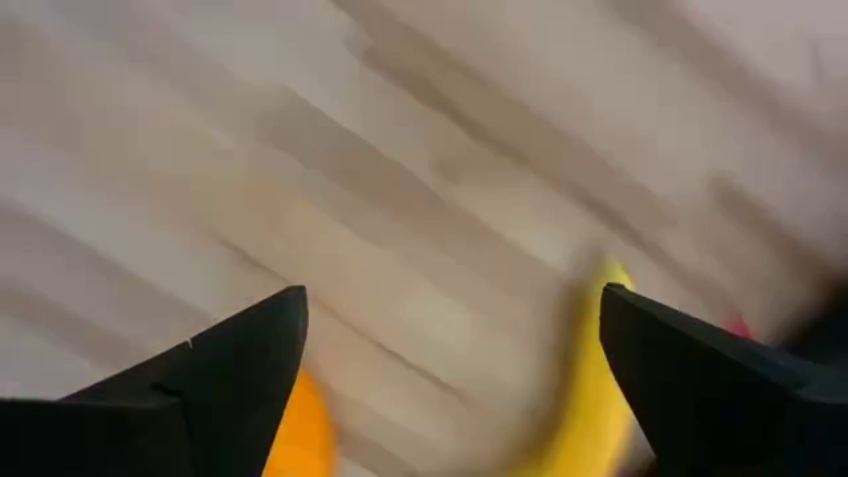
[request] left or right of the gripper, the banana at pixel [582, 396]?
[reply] right
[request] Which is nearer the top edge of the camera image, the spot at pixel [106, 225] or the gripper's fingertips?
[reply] the spot at pixel [106, 225]
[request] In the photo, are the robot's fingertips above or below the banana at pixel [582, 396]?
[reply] above
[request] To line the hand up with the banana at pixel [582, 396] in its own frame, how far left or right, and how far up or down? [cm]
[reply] 8.3 cm right / 12.1 cm down
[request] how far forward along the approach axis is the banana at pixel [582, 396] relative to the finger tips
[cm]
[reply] 11.0 cm
